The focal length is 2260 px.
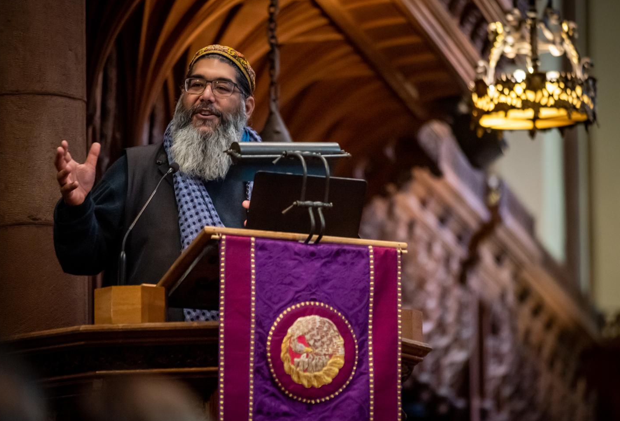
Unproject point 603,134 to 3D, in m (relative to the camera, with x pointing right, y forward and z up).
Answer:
(4.05, 31.20, 1.05)

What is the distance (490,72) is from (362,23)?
0.89m

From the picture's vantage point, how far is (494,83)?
13.5 metres

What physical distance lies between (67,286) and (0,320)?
15.4 inches

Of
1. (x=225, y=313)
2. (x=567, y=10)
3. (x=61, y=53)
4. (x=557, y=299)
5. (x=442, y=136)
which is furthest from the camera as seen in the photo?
(x=567, y=10)

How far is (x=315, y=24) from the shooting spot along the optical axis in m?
14.4

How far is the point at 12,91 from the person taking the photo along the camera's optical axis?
27.7 ft

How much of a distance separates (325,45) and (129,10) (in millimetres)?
4635

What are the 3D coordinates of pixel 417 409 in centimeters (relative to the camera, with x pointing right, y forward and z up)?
(95, 2001, -177)

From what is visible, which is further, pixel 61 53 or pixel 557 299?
pixel 557 299

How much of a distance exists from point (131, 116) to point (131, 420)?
6.93 m

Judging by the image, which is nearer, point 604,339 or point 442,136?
point 442,136

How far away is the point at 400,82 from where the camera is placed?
15716 millimetres

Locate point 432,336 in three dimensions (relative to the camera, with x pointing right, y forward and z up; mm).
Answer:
(1021, 18770, -1047)

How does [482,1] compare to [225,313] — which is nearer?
[225,313]

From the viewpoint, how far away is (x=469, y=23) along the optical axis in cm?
1570

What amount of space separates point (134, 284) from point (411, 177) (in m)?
11.0

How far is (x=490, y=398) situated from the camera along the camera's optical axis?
820 inches

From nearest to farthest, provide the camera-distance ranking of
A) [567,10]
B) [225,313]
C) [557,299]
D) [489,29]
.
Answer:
[225,313]
[489,29]
[557,299]
[567,10]

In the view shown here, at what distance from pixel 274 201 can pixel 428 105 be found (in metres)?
10.5

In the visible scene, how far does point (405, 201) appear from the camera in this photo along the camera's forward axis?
18918 mm

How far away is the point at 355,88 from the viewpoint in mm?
16468

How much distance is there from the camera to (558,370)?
82.0 feet
